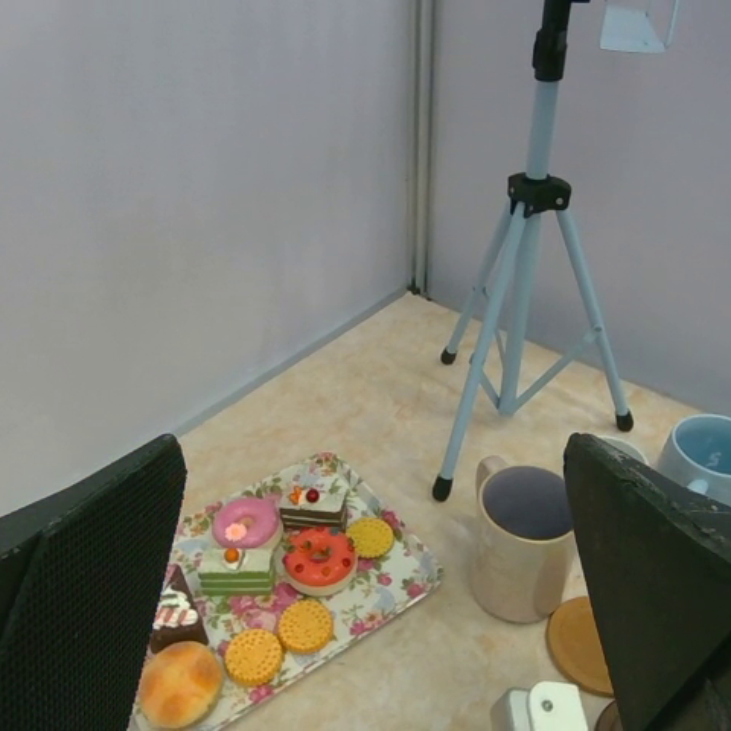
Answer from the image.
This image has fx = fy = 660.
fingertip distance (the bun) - 44.6 cm
